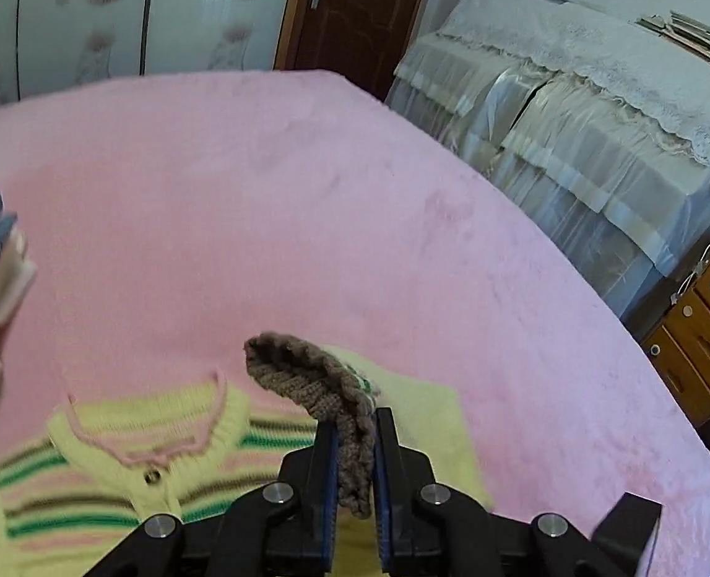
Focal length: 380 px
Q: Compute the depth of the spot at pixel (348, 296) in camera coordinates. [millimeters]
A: 398mm.
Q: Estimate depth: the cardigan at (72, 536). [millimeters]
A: 157mm.
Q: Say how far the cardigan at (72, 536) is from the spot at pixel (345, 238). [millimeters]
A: 428mm.
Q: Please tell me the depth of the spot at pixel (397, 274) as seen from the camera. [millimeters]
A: 443mm.
